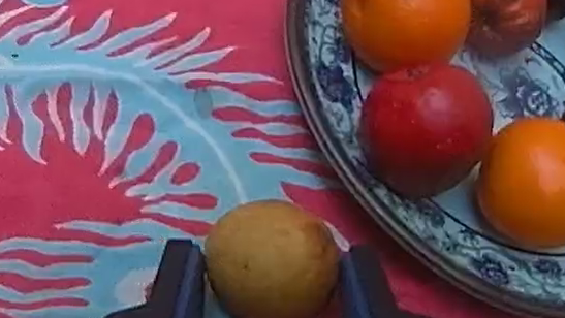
Would you need to add to the orange located at column 546, row 183's x-coordinate to reach the centre's x?

no

In Hebrew reading order, which of the orange located at column 546, row 183 or the bruised red fruit located at column 426, row 122 would be read last?

the bruised red fruit

